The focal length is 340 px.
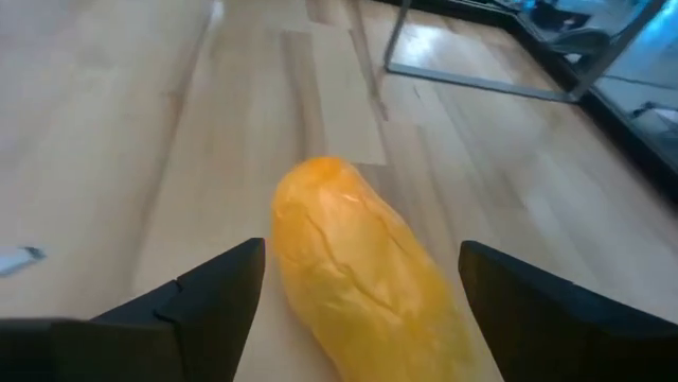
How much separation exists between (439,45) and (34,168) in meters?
0.386

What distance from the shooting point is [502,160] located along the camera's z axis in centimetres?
27.0

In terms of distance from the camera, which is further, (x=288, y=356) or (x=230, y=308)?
(x=288, y=356)

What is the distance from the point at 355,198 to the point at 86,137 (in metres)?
0.161

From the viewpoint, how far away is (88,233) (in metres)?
0.155

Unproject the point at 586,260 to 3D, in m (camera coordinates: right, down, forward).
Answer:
(0.160, 0.043, 0.218)

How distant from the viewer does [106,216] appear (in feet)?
0.531

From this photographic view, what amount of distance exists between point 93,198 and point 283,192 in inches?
3.91

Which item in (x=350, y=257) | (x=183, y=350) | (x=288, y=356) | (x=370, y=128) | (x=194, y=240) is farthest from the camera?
(x=370, y=128)

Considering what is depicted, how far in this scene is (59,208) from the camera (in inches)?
6.27

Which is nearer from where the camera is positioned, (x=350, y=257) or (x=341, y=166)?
(x=350, y=257)

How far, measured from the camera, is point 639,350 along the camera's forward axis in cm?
5.0

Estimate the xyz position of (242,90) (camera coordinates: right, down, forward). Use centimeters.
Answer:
(-6.9, -7.5, 25.2)

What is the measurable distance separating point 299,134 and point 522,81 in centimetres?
29.2

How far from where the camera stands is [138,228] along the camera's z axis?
0.162 meters

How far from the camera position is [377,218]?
0.131 m

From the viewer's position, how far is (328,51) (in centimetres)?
32.3

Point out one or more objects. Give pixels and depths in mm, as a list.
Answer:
- fruit [360, 287]: 116 mm
